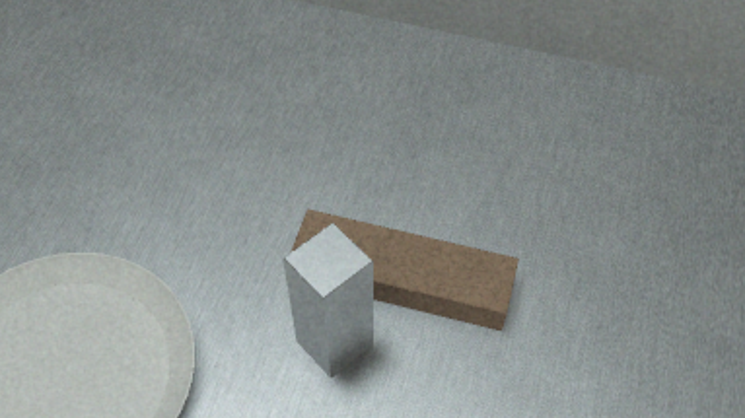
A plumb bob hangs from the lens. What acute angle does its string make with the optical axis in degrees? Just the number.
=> 34
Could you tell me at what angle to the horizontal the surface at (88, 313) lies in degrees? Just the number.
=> 0
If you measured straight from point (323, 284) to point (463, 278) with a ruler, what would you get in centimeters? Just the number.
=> 12.1
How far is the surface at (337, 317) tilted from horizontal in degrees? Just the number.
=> 90
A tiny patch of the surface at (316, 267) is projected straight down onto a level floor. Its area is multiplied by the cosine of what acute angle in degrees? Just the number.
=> 0
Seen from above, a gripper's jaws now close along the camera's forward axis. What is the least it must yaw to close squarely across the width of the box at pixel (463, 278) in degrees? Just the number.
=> 16
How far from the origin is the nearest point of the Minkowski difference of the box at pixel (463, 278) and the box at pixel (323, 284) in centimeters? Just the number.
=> 1.2
